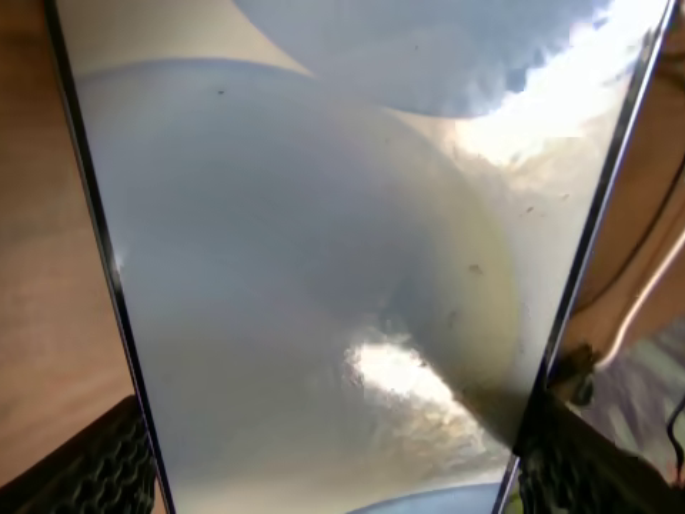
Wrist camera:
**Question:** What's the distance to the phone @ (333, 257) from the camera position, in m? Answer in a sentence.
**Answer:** Looking through the camera, the phone @ (333, 257) is about 0.07 m away.

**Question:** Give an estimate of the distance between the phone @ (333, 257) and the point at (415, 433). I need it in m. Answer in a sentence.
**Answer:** The distance separating the phone @ (333, 257) and the point at (415, 433) is roughly 0.04 m.

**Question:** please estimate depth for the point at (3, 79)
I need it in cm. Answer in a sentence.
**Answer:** The range from the camera to the point at (3, 79) is 15 cm.

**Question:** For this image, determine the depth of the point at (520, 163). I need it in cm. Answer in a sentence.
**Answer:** The point at (520, 163) appears at a camera distance of 7 cm.

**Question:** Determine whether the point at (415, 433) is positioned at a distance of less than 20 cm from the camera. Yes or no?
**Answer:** Yes.

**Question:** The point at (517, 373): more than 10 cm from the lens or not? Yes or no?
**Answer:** No.

